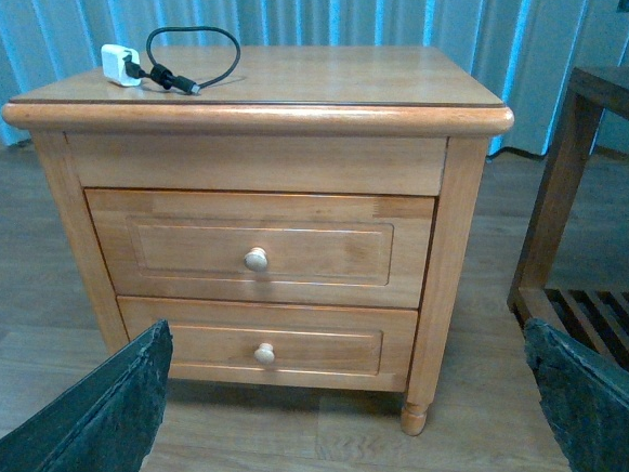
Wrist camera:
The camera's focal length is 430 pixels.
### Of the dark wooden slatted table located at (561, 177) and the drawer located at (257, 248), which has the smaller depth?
drawer

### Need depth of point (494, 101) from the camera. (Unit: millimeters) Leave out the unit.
388

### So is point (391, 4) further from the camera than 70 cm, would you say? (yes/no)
yes

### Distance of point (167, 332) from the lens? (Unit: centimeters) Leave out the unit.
9.8

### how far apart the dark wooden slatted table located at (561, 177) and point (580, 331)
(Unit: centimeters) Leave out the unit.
28.1

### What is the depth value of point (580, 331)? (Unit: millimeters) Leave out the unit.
779

